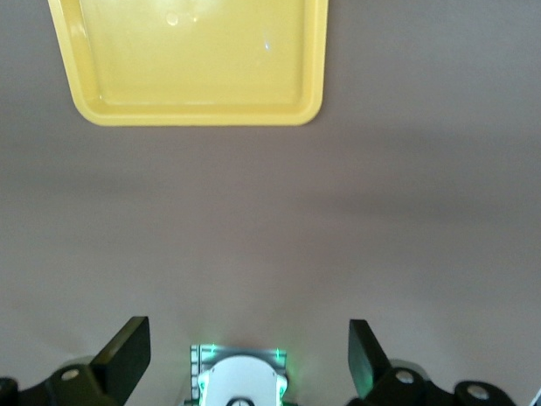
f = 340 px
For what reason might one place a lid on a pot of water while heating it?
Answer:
A lid retains heat, which helps the water boil sooner.
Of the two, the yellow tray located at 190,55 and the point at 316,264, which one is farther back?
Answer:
point at 316,264
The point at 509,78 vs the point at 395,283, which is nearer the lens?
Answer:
point at 509,78
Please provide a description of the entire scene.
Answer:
A smooth, greyish surface fills most of the view, and a shiny yellow tray is partly visible at the top. Two black gripper fingers extend into the view from the lower left and lower right. Between them, at the bottom edge, is a rounded white part with a greenish glow around it.
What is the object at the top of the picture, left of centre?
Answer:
It is a yellow tray with rounded corners.
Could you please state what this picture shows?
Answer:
The picture shows a yellow tray on a plain greyish surface, with the black fingers of a gripper visible along the lower edge.
